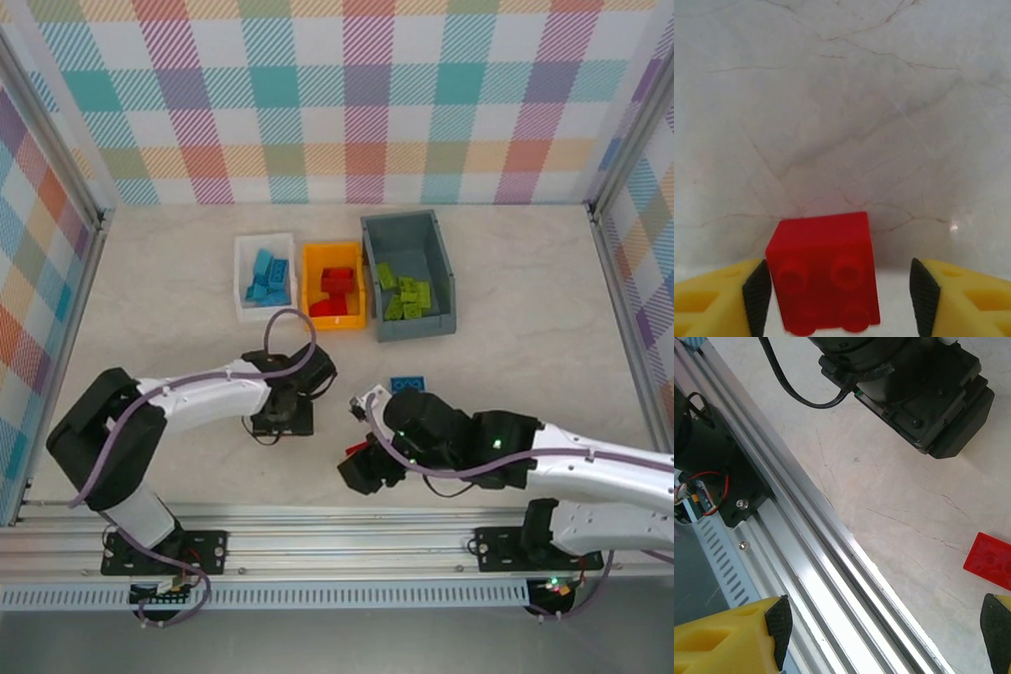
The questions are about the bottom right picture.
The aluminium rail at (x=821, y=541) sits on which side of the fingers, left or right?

That's left.

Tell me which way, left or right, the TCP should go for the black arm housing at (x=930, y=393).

It's right for the black arm housing at (x=930, y=393).

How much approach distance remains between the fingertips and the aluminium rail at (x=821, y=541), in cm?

17.7 cm more.

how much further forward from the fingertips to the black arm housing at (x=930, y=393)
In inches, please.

Approximately 4.5 in.

